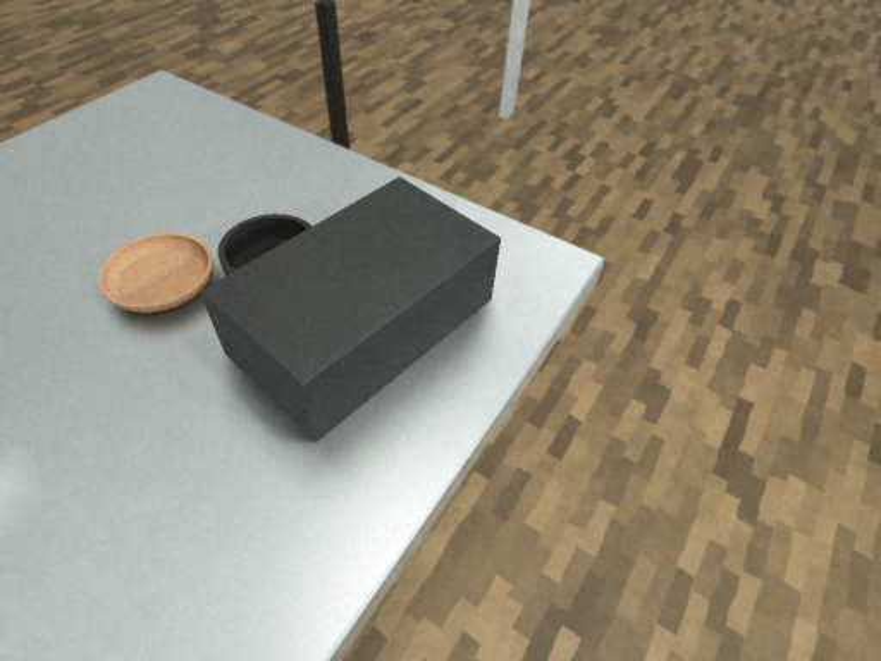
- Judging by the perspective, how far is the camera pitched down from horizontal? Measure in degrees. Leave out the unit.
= 50
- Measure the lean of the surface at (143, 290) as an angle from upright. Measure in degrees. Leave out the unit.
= 90
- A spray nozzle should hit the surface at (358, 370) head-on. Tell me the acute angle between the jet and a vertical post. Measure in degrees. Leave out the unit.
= 90
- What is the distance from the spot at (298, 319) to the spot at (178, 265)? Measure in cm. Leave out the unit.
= 16
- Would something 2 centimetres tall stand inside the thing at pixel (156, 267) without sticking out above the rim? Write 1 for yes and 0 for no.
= 0
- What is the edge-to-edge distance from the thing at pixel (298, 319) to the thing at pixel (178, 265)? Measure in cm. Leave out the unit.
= 5
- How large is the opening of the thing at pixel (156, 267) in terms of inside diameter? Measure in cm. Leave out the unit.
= 7
